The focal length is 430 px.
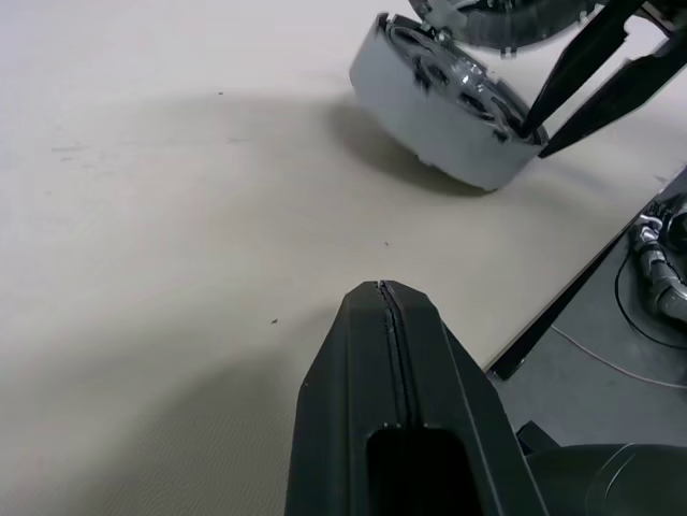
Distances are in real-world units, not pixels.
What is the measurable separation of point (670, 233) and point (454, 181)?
4.556 feet

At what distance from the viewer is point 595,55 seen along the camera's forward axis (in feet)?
0.551

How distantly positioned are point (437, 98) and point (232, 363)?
0.426ft

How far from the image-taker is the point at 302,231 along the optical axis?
161 millimetres

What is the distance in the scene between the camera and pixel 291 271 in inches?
5.67

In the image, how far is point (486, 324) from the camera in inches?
5.72

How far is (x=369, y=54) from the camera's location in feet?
0.605

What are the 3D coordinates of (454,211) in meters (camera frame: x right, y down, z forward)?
(0.049, -0.022, 0.189)

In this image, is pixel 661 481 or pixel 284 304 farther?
pixel 661 481

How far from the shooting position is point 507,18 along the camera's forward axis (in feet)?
0.563

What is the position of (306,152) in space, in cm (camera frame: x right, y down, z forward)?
(-1.8, -5.1, 20.0)

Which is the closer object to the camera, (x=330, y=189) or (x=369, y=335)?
(x=369, y=335)

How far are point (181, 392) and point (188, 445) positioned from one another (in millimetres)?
14

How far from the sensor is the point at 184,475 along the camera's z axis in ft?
0.310

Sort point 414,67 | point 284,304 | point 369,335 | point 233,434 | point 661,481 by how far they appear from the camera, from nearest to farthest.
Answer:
point 369,335, point 233,434, point 284,304, point 414,67, point 661,481

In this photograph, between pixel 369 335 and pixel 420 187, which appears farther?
pixel 420 187

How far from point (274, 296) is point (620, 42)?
16.9 centimetres

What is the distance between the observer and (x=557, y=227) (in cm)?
19.4

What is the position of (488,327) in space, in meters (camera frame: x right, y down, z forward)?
(0.050, 0.023, 0.145)

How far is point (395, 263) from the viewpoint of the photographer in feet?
0.516

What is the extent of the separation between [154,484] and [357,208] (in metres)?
0.121

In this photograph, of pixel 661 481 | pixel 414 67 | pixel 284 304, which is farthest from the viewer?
pixel 661 481
